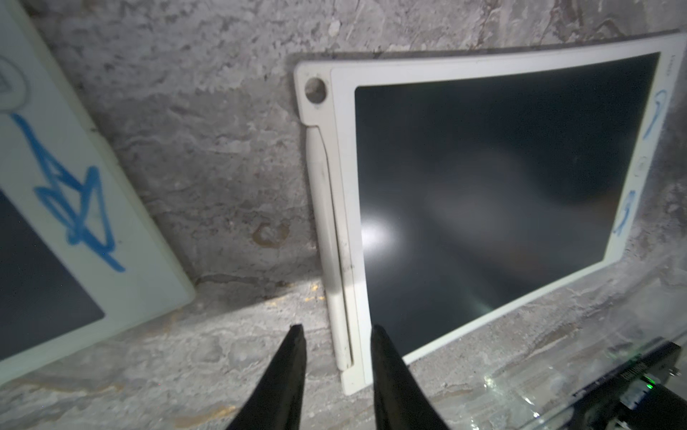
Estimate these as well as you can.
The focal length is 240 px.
1. Which gripper-frame move puts the fingers right at the blue scribble seen at (74, 208)?
A) right 8.4 centimeters, then up 5.3 centimeters, then forward 0.5 centimeters B) left 8.4 centimeters, then down 5.3 centimeters, then forward 0.5 centimeters C) left 8.4 centimeters, then up 5.3 centimeters, then forward 0.5 centimeters D) right 8.4 centimeters, then down 5.3 centimeters, then forward 0.5 centimeters
C
